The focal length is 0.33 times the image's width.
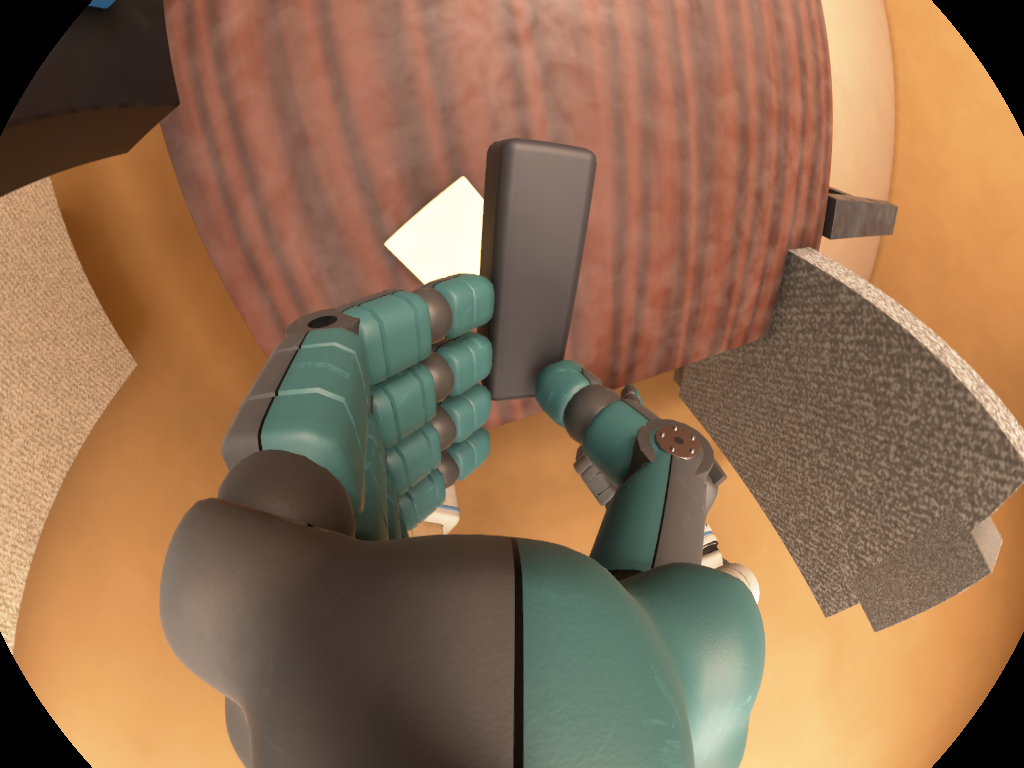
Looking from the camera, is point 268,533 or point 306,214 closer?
point 268,533

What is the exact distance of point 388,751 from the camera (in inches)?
0.51

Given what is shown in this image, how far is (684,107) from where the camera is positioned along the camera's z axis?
10.19 inches

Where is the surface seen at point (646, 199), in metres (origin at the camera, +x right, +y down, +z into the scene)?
(0.152, -0.208, 0.328)

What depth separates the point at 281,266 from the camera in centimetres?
28.3

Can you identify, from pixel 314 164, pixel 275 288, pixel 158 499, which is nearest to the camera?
pixel 314 164

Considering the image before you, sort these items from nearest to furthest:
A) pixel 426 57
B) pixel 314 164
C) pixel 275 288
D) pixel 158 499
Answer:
pixel 426 57, pixel 314 164, pixel 275 288, pixel 158 499

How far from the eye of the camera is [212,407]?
27.32 inches

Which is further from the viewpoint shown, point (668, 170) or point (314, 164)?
point (668, 170)

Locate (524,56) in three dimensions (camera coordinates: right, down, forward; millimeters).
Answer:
(11, -299, 211)

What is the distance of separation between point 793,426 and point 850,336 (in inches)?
9.18

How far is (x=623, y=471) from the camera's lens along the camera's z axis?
0.399 feet

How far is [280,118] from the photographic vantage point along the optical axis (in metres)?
0.19

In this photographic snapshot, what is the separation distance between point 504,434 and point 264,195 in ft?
4.32

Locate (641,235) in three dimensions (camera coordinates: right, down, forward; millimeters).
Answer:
(152, -174, 357)

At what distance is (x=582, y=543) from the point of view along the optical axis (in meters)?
1.05

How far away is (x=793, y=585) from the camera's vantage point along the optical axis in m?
0.71

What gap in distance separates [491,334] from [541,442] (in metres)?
1.28

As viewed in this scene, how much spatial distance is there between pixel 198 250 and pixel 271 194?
2.962 feet

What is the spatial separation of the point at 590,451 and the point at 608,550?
0.180ft

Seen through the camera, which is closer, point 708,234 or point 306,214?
point 306,214

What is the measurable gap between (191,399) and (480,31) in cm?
97.8

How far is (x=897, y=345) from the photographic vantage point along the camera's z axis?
0.25 meters
